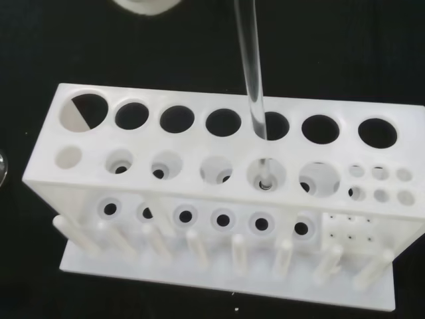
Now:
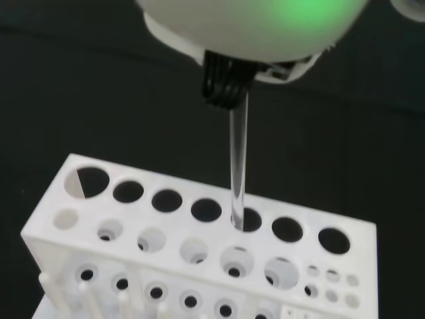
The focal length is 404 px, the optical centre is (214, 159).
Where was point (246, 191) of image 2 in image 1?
[264, 94]
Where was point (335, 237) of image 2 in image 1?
[372, 129]
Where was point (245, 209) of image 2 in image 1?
[266, 113]
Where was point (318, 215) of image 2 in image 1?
[356, 107]
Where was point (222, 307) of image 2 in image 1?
[257, 221]
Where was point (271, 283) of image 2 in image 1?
[308, 190]
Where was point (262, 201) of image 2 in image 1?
[286, 102]
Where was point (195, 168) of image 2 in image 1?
[205, 78]
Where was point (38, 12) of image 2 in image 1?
out of view
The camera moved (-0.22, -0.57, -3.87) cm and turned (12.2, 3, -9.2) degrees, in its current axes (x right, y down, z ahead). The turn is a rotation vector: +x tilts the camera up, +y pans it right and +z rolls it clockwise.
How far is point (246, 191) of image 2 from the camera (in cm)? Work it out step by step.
Same point in image 1: (264, 94)
Lens distortion: small
Corrected for the turn = (264, 94) rotated by (-12.2, -3, 9.2) degrees = (245, 187)
Shift in y = 187 - 191 = -4 px, too small to triangulate
Depth: about 40.6 cm
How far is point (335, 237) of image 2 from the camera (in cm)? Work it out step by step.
Same point in image 1: (372, 129)
Lens distortion: small
Corrected for the turn = (372, 129) rotated by (-12.2, -3, 9.2) degrees = (346, 239)
Shift in x = 346 - 335 = 11 px
Pixels from centre = 346 - 214 = 132 px
Depth = (focal length * move right - pixels from centre * move ahead) / shift = (404 * (-0.22) - 132 * (-3.87)) / 11 = (-88.88 - (-510.84)) / 11 = 421.96 / 11 = 38.4 cm
